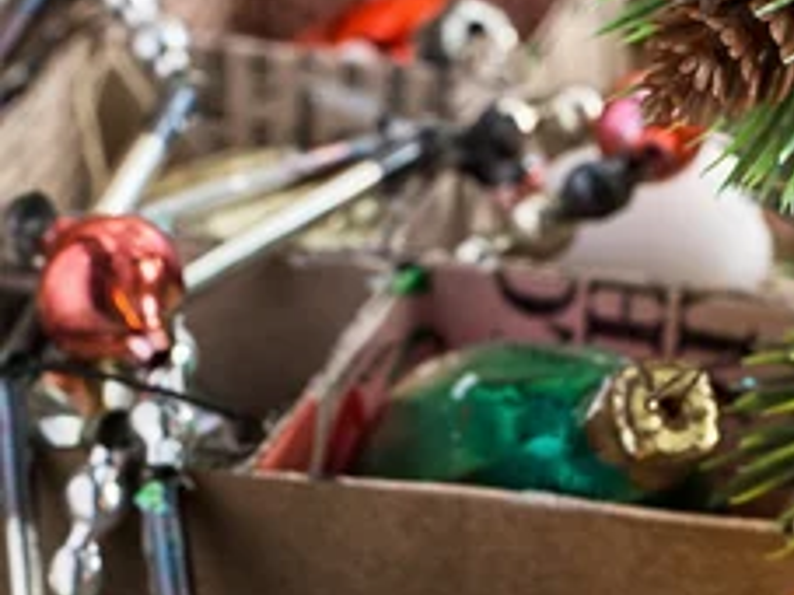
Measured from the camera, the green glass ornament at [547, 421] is 20 inches away.
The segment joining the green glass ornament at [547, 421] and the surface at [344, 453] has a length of 1 inch.
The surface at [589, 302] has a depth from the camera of 21 inches.
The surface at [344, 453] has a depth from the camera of 20 inches.
